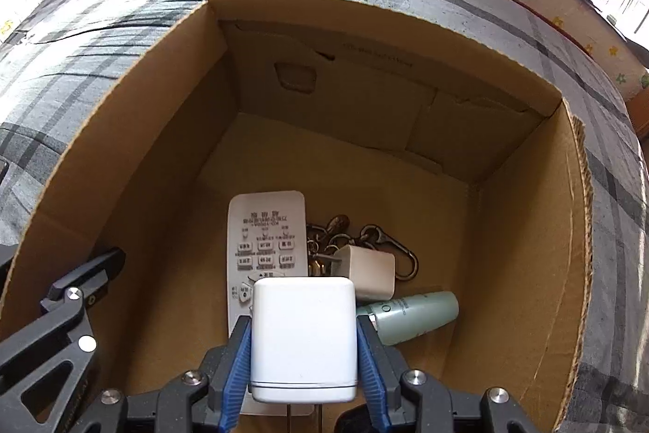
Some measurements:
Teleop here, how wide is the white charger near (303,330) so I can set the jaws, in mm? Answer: 39 mm
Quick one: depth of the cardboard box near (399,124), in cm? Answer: 17.4 cm
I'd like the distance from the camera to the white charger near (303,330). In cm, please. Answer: 10.4 cm
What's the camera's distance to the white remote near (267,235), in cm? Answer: 16.4 cm
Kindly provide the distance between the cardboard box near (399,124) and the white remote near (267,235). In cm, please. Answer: 11.5 cm
